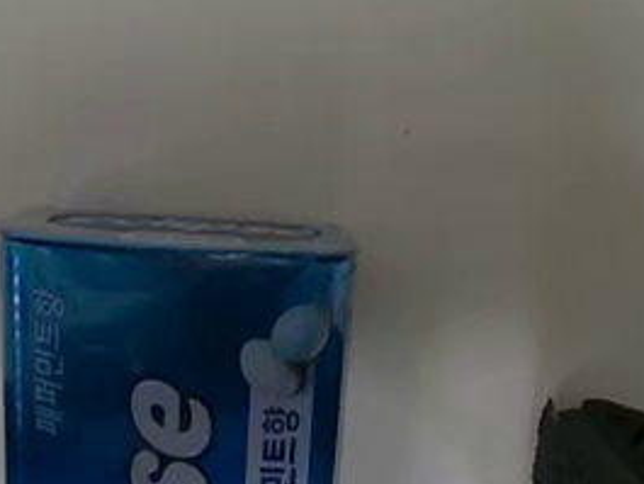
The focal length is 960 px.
How far is the point at column 470, row 81 from me, looking through this camera?
(A) 12.2 centimetres
(B) 37.6 centimetres
(C) 21.4 centimetres
A
How far is the point at column 25, row 468 from me, looking through this camera?
(A) 21.2 centimetres
(B) 10.2 centimetres
(C) 4.9 centimetres
(D) 44.0 centimetres
B
How far is the point at column 309, row 305 from me, looking through this camera?
(A) 66.1 centimetres
(B) 19.0 centimetres
(C) 10.2 centimetres
(D) 35.4 centimetres
C
